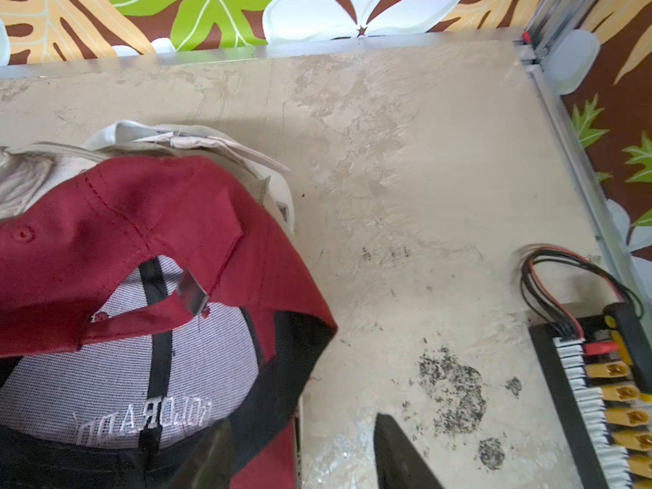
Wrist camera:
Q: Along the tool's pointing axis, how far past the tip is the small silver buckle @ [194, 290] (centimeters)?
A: 6.7 cm
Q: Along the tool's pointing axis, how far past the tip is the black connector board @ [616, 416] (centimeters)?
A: 8.2 cm
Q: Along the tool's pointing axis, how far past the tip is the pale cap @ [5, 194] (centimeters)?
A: 9.3 cm
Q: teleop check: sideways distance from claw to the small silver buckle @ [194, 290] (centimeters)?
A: Left by 5.3 cm
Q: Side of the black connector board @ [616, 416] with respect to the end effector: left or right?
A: Right
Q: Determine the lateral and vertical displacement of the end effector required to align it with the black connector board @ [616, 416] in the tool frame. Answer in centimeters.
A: Right by 21.3 cm, down by 9.3 cm
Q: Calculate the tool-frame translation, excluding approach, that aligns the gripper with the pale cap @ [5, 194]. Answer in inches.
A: Left by 6.1 in, up by 1.8 in
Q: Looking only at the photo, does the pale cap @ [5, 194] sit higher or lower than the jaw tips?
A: Higher
